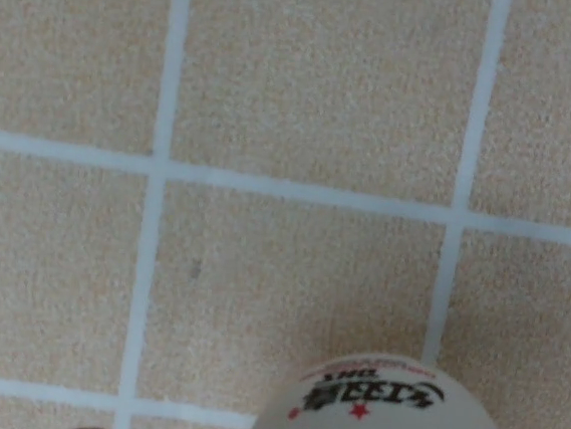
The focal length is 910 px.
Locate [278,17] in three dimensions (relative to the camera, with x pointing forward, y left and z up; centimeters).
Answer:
(14.1, 0.1, 3.0)

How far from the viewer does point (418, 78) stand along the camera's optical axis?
0.466 feet

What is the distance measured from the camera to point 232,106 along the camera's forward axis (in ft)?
0.469

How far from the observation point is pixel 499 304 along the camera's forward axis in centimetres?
14.7

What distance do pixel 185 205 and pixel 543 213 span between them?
5.7 centimetres

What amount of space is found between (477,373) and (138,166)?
0.211 ft

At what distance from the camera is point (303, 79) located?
0.142 metres

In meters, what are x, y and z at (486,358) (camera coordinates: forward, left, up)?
(0.148, -0.033, -0.024)

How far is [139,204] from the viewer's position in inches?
5.72

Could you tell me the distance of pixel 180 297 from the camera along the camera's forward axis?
0.147m

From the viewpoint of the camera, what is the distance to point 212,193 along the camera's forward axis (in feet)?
0.475

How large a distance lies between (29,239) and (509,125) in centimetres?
7.8

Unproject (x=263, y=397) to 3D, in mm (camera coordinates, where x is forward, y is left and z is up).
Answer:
(150, 4, -30)

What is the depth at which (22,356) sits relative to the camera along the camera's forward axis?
14.9cm

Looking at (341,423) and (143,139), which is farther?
(143,139)

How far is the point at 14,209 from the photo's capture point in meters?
0.146

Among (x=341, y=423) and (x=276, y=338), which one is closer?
(x=341, y=423)

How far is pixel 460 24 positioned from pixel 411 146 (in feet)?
0.065

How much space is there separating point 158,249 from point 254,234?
0.016 metres

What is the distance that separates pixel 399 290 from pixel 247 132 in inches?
1.39

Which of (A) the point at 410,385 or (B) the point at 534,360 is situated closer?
(A) the point at 410,385
